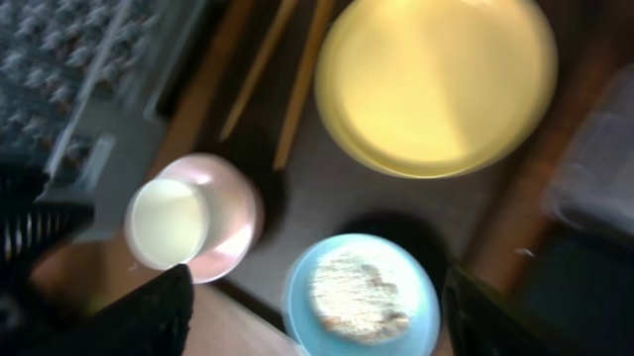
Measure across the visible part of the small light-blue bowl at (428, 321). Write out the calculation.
True size ≈ 12.4 cm
Opposite edges: (283, 295), (436, 295)
Size in the image = 436 − 283 = 153 px
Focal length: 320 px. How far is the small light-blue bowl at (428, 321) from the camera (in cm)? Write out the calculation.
Depth = focal length × true size ÷ size in the image = 320 × 12.4 ÷ 153 = 25.9 cm
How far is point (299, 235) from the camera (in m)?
0.319
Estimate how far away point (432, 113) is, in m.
0.287
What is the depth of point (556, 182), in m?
0.259
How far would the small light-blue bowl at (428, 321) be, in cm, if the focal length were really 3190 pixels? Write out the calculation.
Depth = focal length × true size ÷ size in the image = 3190 × 12.4 ÷ 153 = 258.5 cm
